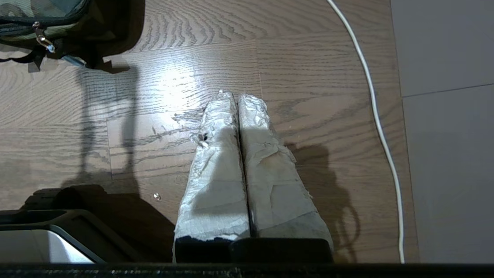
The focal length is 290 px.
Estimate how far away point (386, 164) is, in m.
0.565
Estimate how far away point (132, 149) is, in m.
0.598
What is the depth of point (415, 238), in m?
0.564
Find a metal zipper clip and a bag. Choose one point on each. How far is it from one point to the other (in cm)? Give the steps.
Metal zipper clip: pixel (43, 41), depth ≈ 46.7 cm
Bag: pixel (39, 4), depth ≈ 43.9 cm
Gap in the image plane ≈ 5.0 cm
Depth gap = 46.7 - 43.9 = 2.8 cm
Distance = sqrt(gap in the image plane^2 + depth gap^2) = sqrt(5.0^2 + 2.8^2) = 5.7 cm
